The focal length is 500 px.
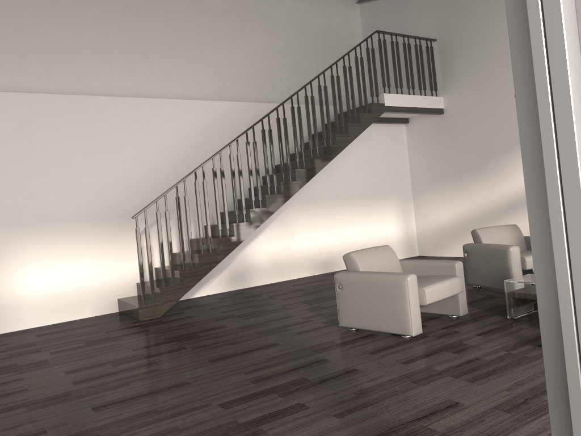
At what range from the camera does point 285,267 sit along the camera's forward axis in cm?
844

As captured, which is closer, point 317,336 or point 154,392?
point 154,392

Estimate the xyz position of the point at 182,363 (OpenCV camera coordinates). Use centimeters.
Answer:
(-88, 135, 412)

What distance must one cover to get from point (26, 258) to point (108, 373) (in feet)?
9.99

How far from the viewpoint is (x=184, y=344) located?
188 inches

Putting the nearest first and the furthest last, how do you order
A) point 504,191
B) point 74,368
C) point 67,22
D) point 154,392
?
point 154,392, point 74,368, point 67,22, point 504,191

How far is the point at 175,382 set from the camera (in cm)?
365

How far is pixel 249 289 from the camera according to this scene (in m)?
7.85

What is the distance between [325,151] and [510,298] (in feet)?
13.0

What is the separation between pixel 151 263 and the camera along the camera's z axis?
245 inches

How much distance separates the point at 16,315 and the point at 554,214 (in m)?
6.69

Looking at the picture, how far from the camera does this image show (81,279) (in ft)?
22.0

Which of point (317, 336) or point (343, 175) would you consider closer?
point (317, 336)

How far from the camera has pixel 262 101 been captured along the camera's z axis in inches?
378

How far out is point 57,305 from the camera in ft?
21.4

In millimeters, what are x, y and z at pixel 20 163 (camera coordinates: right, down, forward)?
(-3442, -442, 6401)

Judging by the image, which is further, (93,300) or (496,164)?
(496,164)

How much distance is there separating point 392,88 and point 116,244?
6.43 m

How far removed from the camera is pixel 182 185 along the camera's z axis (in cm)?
756

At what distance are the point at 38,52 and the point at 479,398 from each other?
7512 millimetres

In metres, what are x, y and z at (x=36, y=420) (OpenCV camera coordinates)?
(-1.60, 1.40, 3.17)

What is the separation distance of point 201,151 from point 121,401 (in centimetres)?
486

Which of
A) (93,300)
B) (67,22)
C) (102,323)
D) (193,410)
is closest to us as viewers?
(193,410)
